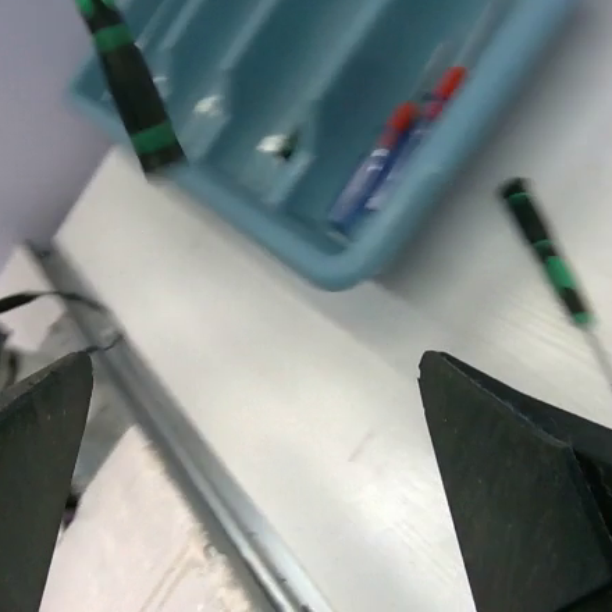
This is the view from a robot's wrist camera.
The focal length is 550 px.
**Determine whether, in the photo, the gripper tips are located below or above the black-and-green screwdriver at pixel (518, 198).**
below

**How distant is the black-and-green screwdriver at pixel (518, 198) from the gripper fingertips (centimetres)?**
approx 25.2cm

